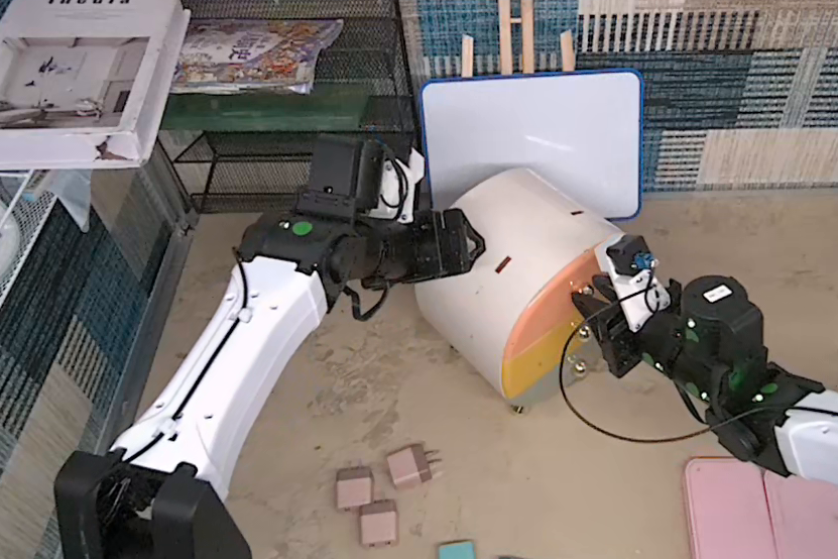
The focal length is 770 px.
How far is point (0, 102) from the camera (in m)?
0.73
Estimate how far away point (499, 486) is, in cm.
95.6
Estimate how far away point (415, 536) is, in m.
0.89
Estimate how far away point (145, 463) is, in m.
0.46
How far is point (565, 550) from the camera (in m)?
0.88
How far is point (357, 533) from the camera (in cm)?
87.6
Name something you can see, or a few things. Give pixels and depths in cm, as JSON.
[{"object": "colourful snack bag", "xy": [218, 54], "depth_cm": 85.7}, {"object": "black wire shelf", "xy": [230, 152], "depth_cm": 117.8}, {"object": "blue framed whiteboard", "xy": [583, 133], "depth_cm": 107.0}, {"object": "white magazine book", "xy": [62, 75], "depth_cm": 76.1}]
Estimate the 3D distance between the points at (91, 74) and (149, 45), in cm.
6.7
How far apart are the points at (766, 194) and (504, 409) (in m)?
0.59
